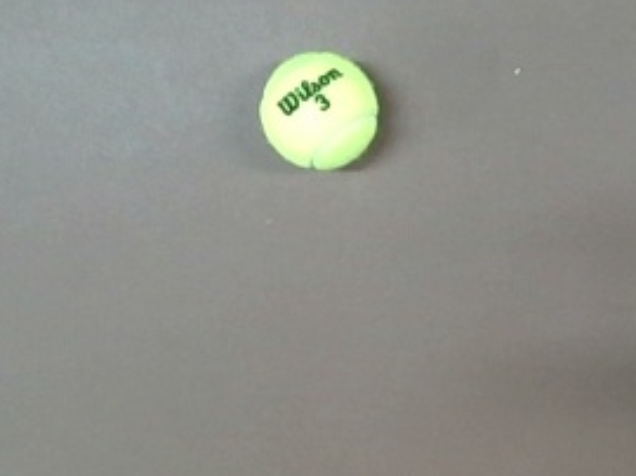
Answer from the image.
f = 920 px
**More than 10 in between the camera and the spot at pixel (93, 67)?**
yep

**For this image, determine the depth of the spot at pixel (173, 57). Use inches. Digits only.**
23.5

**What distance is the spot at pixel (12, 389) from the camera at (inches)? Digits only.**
25.2

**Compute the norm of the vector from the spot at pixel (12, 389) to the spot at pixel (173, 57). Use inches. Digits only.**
9.7

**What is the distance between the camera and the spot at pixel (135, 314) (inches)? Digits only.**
24.5

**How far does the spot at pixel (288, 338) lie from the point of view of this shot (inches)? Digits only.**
24.0

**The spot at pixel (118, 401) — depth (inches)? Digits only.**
24.8

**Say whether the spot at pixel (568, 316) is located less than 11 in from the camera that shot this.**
nope

